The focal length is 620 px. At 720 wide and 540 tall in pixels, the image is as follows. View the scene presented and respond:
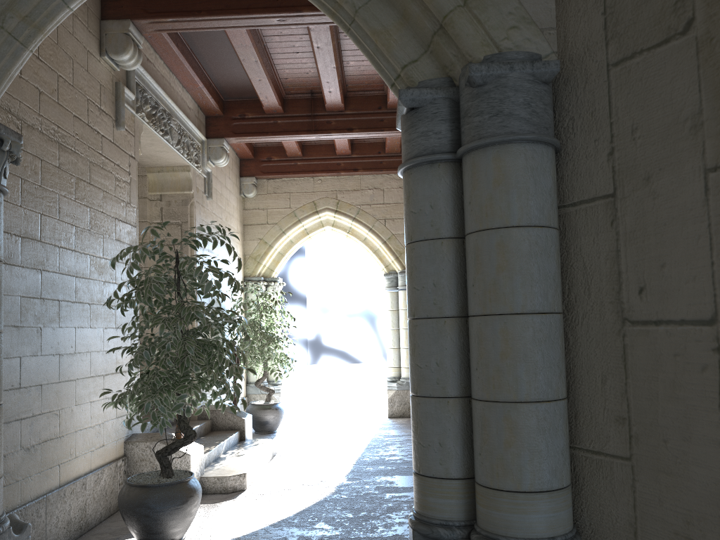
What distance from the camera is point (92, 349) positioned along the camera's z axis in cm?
349

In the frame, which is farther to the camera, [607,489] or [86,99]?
[86,99]

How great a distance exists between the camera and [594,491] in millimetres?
1682

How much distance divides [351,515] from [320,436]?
278 cm

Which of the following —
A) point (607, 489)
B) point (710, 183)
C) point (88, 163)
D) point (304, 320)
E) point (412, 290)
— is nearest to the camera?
point (710, 183)

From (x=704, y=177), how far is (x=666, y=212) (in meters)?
0.12

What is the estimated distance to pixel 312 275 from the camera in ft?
30.9

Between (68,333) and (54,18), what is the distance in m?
1.72

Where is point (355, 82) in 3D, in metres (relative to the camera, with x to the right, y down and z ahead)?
(-0.04, -2.00, 5.76)

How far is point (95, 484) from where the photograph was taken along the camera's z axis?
3435 mm

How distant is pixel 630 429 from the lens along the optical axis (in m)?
1.58

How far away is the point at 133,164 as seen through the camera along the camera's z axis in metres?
4.17

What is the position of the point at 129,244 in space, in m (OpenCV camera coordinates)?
(-1.51, -0.36, 4.06)

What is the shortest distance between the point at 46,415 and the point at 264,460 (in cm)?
209

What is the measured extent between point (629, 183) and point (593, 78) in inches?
12.8

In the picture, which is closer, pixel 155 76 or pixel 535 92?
pixel 535 92

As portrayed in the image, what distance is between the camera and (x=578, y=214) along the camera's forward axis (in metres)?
1.73

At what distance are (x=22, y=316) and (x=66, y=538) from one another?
1156mm

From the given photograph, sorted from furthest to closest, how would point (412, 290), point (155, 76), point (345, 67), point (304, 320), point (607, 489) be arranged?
point (304, 320), point (345, 67), point (155, 76), point (412, 290), point (607, 489)

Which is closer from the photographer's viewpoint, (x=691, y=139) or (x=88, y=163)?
(x=691, y=139)

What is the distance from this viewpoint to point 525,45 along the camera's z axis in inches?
67.4

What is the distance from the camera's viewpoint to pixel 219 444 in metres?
4.74

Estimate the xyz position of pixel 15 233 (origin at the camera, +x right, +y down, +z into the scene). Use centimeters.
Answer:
(-154, -29, 278)
